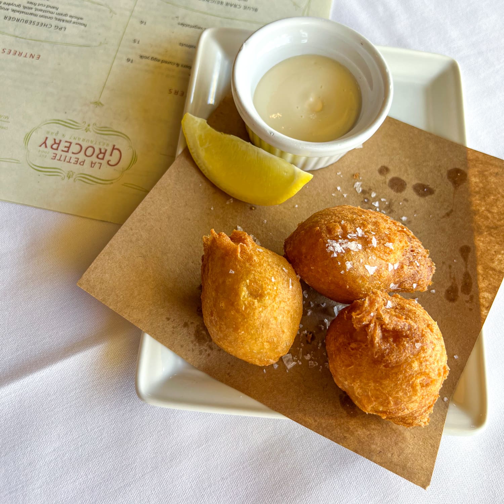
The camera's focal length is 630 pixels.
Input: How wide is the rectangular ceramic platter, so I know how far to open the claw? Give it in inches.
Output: about 7.2 inches
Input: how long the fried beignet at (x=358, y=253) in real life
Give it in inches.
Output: about 2.6 inches
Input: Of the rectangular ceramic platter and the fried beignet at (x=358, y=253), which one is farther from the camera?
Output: the rectangular ceramic platter
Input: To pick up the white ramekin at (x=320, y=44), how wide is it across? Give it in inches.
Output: about 2.8 inches
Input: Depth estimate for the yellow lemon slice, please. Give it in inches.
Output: about 11.9 inches
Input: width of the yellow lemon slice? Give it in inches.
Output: about 1.0 inches
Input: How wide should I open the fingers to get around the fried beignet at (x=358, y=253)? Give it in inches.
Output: about 1.6 inches
